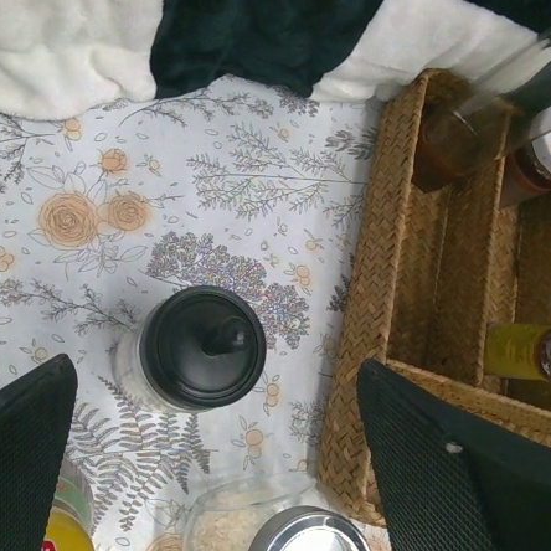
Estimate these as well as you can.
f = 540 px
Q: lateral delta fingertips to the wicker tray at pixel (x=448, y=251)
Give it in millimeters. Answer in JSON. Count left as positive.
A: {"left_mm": -192}
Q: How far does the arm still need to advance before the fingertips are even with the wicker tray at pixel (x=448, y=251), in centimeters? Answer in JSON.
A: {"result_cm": 24.2}
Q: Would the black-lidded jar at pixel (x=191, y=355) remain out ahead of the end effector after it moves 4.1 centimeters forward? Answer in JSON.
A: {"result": true}
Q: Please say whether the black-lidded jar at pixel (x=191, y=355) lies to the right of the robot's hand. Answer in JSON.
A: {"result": false}
